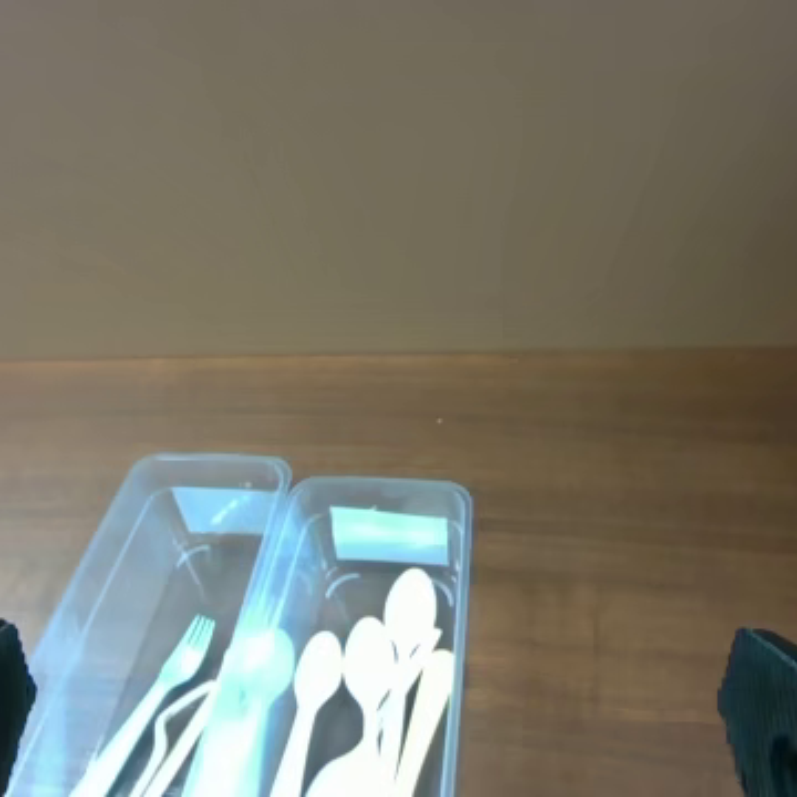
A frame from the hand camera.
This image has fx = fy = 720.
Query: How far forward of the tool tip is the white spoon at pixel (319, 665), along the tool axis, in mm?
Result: ~310 millimeters.
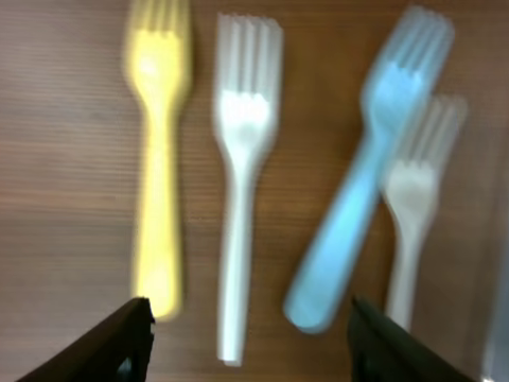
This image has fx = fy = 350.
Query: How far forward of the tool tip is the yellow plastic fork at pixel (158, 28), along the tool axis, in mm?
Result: ~102 millimeters.
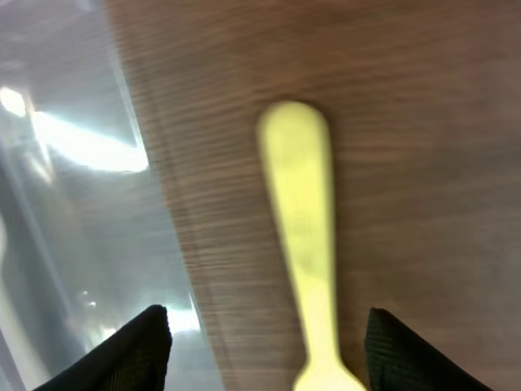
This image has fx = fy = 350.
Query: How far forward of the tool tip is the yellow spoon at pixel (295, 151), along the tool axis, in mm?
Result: ~53 millimeters.
